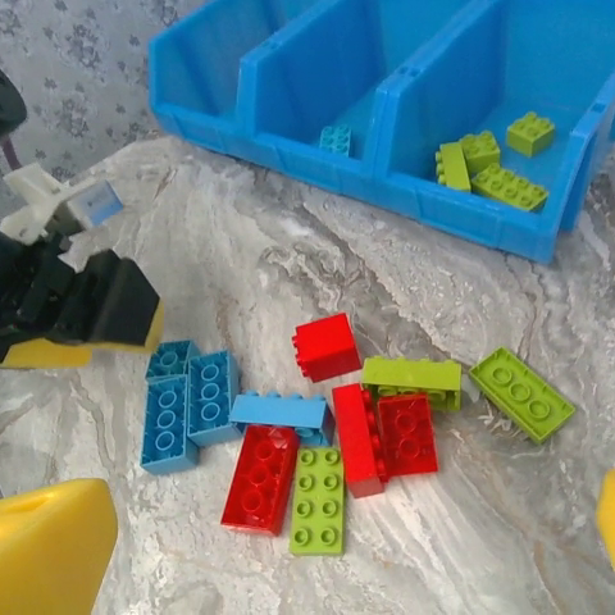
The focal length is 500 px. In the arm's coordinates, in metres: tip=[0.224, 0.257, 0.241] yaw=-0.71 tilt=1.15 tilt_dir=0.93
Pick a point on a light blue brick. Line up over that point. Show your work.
Light blue brick: pixel (310, 417)
Where the gripper would land: below the picture
Gap right in the picture ≈ -0.058 m
Gap up in the picture ≈ 0.121 m
Picture right, in the arm's axes = (cos(yaw), sin(yaw)) = (cos(-0.71), sin(-0.71)) = (0.758, -0.652)
Picture up, in the arm's axes = (-sin(yaw), cos(yaw)) = (0.652, 0.758)
Move = gap right * picture right + gap up * picture up = -0.058 * (0.758, -0.652) + 0.121 * (0.652, 0.758) = (0.035, 0.130) m
Target = tip + move = (0.224, 0.257) + (0.035, 0.130) = (0.259, 0.387) m
Length of the move = sqrt(0.035^2 + 0.130^2) = 0.135 m
Lined up before the move (within 0.02 m)? 0.135 >= 0.02, so no
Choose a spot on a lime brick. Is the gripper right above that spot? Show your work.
Lime brick: pixel (509, 383)
Where the gripper would land: below the picture
Gap right in the picture ≈ 0.072 m
Gap up in the picture ≈ 0.143 m
Picture right, in the arm's axes = (cos(yaw), sin(yaw)) = (cos(-0.71), sin(-0.71)) = (0.758, -0.652)
Picture up, in the arm's axes = (-sin(yaw), cos(yaw)) = (0.652, 0.758)
Move = gap right * picture right + gap up * picture up = 0.072 * (0.758, -0.652) + 0.143 * (0.652, 0.758) = (0.148, 0.061) m
Target = tip + move = (0.224, 0.257) + (0.148, 0.061) = (0.372, 0.318) m
Length of the move = sqrt(0.148^2 + 0.061^2) = 0.160 m
Lined up (within 0.02 m)? 0.160 >= 0.02, so no
